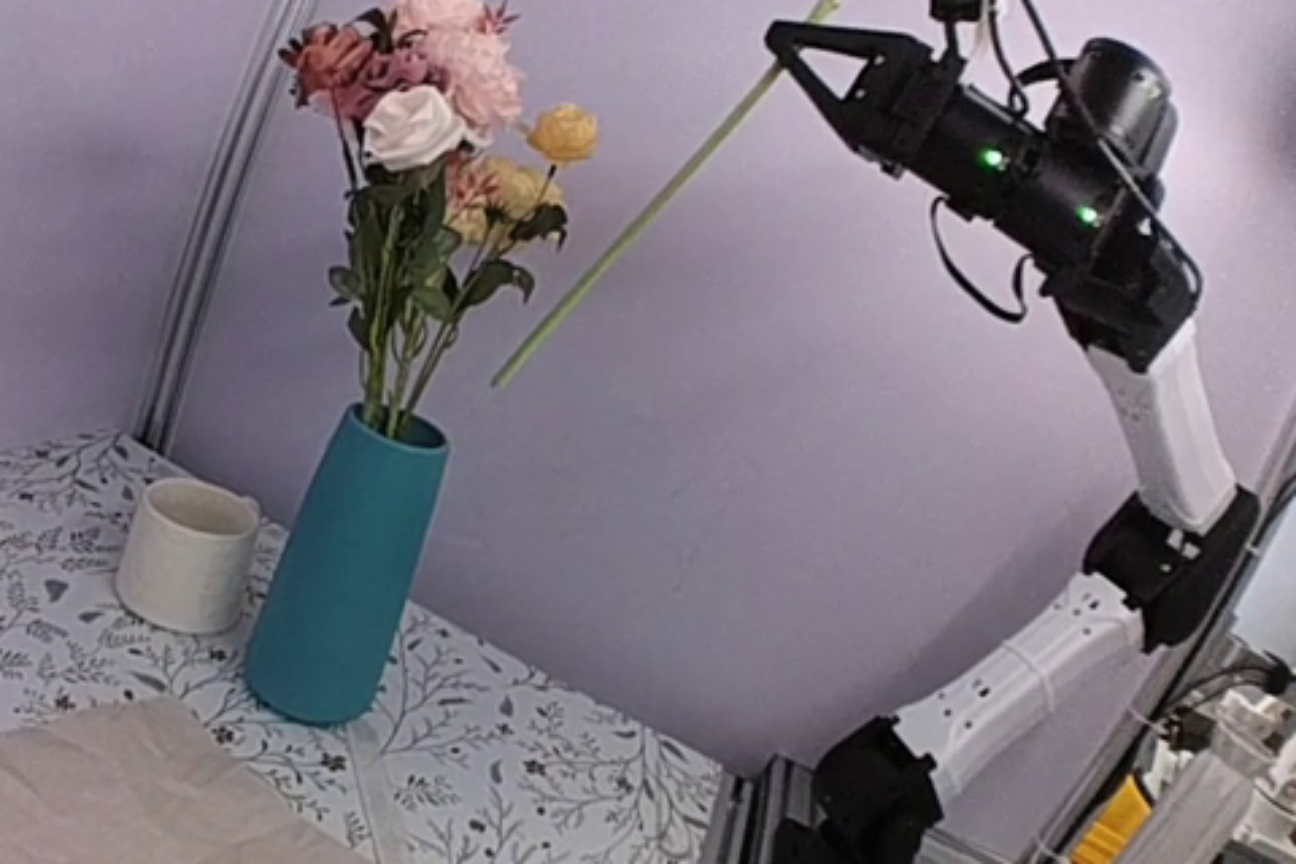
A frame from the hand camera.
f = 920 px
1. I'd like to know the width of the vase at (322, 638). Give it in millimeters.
about 85 millimeters
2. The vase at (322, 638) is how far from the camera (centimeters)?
about 58.7 centimeters
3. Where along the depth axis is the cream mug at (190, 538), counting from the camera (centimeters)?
about 61.6 centimeters
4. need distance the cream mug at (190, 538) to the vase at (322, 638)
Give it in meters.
about 0.122 meters
